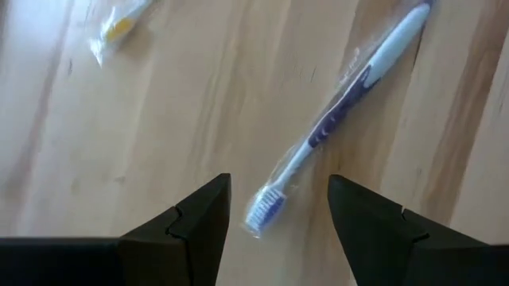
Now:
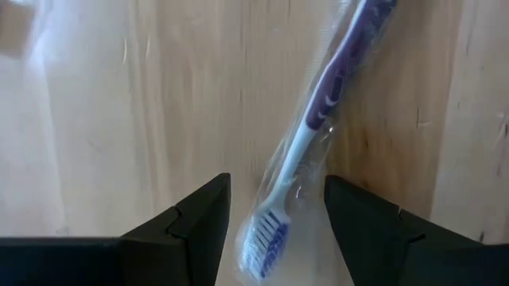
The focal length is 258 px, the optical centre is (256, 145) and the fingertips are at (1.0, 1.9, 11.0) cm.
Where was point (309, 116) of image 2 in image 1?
[310, 138]
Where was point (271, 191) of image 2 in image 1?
[278, 178]
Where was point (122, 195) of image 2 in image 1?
[173, 166]
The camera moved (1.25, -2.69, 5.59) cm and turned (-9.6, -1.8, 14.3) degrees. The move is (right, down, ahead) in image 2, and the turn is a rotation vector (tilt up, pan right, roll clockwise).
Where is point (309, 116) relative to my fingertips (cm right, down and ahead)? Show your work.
Same point in image 1: (310, 138)
Lens distortion: small
With the camera's turn undone = (310, 138) rotated by (9.6, 1.8, -14.3) degrees = (311, 80)
Shift in y = 80 − 116 = -36 px
Pixels from centre = 80 − 145 = -65 px
Depth = (focal length × move down − pixels from centre × move ahead) ÷ shift = (258 × (-2.69) − (-65) × 5.59) ÷ (-36) = (-694.02 − (-363.35)) ÷ (-36) = -330.67 ÷ (-36) = 9.2 cm
Right of the camera = (x − centre x) × depth ÷ focal length = (309 − 256) × 9.2 ÷ 258 = 1.9 cm
Down from the camera = (y − centre y) × depth ÷ focal length = (116 − 145) × 9.2 ÷ 258 = -1.0 cm
Offset = (right, down, depth) − fingertips = (1.9, -1.0, 9.2) − (1.0, 1.9, 11.0) = (0.9, -2.9, -1.8) cm
Between the fingers? no
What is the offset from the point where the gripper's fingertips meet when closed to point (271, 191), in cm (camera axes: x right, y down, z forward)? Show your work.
Same point in image 1: (278, 178)
Lens distortion: small
With the camera's turn undone = (278, 178) rotated by (9.6, 1.8, -14.3) degrees = (288, 128)
Shift in y = 128 − 191 = -63 px
Pixels from centre = 128 − 145 = -17 px
Depth = (focal length × move down − pixels from centre × move ahead) ÷ shift = (258 × (-2.69) − (-17) × 5.59) ÷ (-63) = (-694.02 − (-95.03)) ÷ (-63) = -598.99 ÷ (-63) = 9.5 cm
Right of the camera = (x − centre x) × depth ÷ focal length = (271 − 256) × 9.5 ÷ 258 = 0.6 cm
Down from the camera = (y − centre y) × depth ÷ focal length = (191 − 145) × 9.5 ÷ 258 = 1.7 cm
Offset = (right, down, depth) − fingertips = (0.6, 1.7, 9.5) − (1.0, 1.9, 11.0) = (-0.4, -0.2, -1.5) cm
Between the fingers? yes
